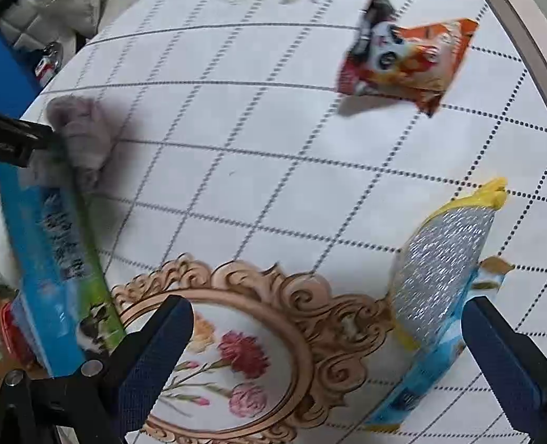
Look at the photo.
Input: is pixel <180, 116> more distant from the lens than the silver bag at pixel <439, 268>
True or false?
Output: true
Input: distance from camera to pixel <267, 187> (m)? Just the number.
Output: 0.263
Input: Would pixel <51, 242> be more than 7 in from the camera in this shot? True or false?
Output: true
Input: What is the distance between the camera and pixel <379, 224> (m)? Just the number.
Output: 0.240
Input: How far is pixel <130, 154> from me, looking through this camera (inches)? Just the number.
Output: 11.9
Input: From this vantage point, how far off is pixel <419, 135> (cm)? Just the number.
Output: 22.5
